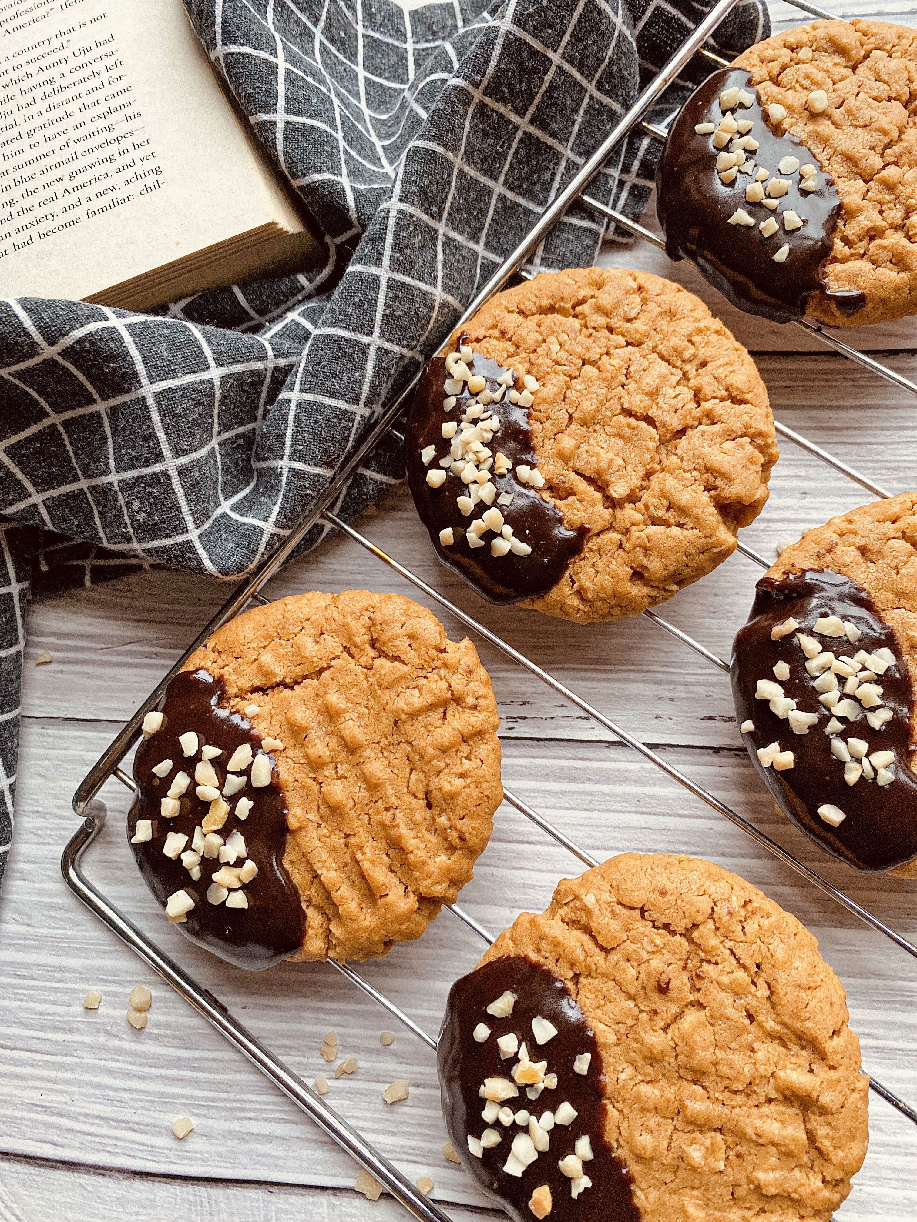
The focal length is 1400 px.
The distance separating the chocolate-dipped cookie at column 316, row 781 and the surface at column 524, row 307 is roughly 9.6 cm.
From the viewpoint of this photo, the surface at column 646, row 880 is 24.2 cm away.
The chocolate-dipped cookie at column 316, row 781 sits 25.0 cm from the camera.
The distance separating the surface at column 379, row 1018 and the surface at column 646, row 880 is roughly 6.1 cm.
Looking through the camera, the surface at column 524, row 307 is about 26.4 cm away.
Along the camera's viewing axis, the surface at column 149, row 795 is 25.4 cm out.
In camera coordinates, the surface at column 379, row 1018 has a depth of 26.4 cm.
